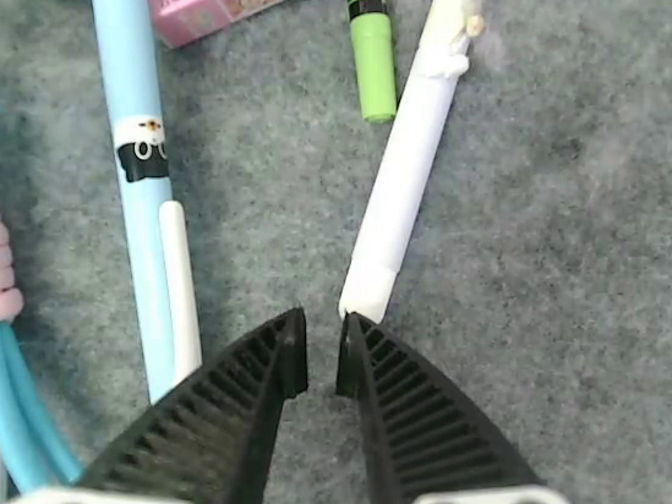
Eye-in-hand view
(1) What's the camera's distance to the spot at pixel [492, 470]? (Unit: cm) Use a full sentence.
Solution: The spot at pixel [492, 470] is at a depth of 8.4 cm.
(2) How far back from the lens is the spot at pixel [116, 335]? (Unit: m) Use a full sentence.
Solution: Along the camera's viewing axis, the spot at pixel [116, 335] is 0.134 m out.
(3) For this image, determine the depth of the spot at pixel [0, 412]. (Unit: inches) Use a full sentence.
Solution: The range from the camera to the spot at pixel [0, 412] is 4.4 in.
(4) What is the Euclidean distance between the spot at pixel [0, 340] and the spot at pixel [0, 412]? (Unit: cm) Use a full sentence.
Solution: The Euclidean distance from the spot at pixel [0, 340] to the spot at pixel [0, 412] measures 1.5 cm.
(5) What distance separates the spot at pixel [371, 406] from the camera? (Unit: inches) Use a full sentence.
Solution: The distance from the camera to the spot at pixel [371, 406] is 3.8 in.
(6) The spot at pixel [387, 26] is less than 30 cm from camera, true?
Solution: yes
